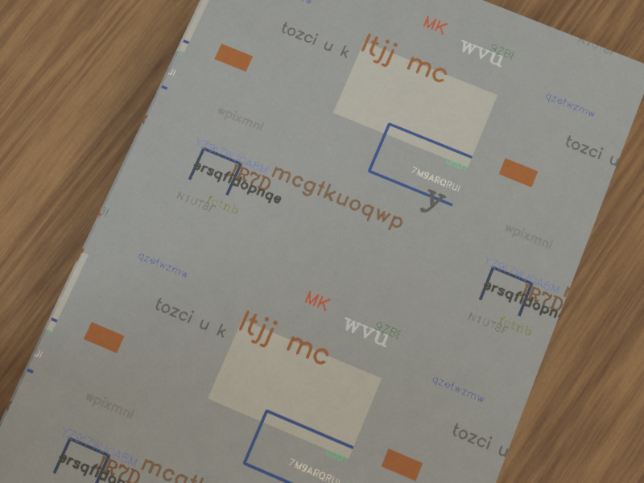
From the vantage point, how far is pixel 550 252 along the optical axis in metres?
0.331

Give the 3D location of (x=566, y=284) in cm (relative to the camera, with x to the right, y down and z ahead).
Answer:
(7.1, 1.3, 32.9)

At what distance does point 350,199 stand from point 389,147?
2.0cm

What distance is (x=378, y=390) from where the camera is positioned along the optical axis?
322mm

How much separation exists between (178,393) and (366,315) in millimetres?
58

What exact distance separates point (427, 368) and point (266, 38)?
11.1cm

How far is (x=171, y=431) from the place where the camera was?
32.0 centimetres

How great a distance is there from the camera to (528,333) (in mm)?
326

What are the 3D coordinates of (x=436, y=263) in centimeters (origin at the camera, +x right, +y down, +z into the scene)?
(3.4, 0.6, 33.0)

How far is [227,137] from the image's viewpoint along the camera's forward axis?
33.7cm

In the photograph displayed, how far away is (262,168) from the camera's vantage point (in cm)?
33.5

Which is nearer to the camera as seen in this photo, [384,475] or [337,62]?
[384,475]

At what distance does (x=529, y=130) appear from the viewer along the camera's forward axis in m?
0.339

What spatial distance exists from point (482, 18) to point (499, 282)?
82 millimetres

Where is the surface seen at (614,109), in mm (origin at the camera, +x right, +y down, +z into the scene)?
(88, -40, 340)

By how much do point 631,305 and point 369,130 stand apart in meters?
0.098

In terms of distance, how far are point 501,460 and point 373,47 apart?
0.128 meters

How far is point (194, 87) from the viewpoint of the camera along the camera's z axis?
1.117 ft

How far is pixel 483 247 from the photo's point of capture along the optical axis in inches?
13.04
